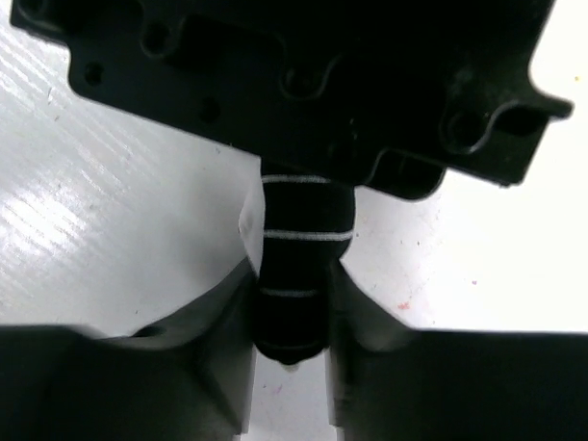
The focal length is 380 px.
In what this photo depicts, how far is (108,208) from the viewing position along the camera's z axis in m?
0.136

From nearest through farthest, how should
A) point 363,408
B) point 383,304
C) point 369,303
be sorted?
point 363,408 → point 369,303 → point 383,304

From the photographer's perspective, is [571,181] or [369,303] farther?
[571,181]

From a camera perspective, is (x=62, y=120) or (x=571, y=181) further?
(x=571, y=181)

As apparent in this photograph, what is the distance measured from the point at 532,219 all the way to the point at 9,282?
0.757ft

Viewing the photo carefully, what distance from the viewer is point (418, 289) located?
17.8cm

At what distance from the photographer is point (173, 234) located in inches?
5.64

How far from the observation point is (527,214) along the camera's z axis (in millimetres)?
191

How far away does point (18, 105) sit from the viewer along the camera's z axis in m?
0.124

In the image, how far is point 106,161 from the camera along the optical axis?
0.134 metres

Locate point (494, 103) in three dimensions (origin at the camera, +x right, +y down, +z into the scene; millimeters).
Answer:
(23, -14, 43)

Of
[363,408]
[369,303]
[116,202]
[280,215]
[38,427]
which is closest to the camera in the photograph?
[38,427]

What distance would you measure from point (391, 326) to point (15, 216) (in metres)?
0.126

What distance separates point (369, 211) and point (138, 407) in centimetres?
13.1

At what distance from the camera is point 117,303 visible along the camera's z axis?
0.462ft

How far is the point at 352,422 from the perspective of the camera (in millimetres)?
66

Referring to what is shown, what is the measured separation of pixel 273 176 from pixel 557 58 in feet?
0.558

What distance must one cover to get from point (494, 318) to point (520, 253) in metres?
0.036

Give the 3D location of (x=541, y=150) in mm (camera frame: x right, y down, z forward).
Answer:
(127, -36, 187)

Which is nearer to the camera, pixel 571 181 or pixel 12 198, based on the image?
pixel 12 198

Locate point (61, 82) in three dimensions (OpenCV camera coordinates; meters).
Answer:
(-0.078, -0.046, 0.127)

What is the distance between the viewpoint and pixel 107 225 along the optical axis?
0.447 feet
